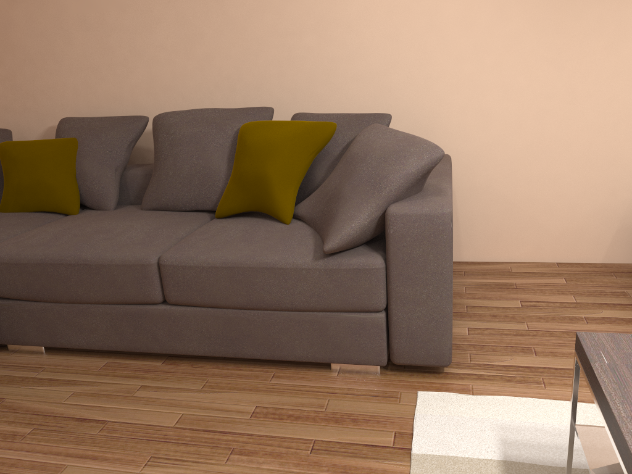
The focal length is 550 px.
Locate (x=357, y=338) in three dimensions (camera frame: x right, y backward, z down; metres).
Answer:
(0.18, -2.35, 0.44)

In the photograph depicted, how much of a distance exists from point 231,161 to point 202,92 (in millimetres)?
880

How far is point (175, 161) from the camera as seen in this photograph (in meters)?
3.11

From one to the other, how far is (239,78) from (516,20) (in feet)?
5.66

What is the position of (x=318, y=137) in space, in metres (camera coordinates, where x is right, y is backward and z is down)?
(0.01, -2.68, -0.49)

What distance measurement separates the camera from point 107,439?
2.10 metres

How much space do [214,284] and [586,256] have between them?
7.82 feet

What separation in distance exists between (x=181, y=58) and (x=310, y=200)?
5.44ft

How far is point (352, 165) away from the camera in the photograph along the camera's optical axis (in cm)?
241

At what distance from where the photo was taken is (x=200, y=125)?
3.13 m

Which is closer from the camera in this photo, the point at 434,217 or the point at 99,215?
the point at 434,217

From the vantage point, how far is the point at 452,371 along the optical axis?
238 cm

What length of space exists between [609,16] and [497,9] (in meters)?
0.60

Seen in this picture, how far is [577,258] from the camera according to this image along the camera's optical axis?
3.46m

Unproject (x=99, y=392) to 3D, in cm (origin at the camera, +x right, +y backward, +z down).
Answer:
(-96, -242, 69)

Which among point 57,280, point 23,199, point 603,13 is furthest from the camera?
point 23,199

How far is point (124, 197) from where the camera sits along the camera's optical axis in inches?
139

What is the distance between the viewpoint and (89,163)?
3374 mm

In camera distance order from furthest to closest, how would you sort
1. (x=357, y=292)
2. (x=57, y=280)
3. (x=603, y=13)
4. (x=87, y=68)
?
(x=87, y=68), (x=603, y=13), (x=57, y=280), (x=357, y=292)

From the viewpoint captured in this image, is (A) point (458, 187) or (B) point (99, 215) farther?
(A) point (458, 187)

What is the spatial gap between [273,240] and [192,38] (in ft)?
5.95

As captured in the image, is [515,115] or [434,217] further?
[515,115]

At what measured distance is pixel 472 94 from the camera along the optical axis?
330cm
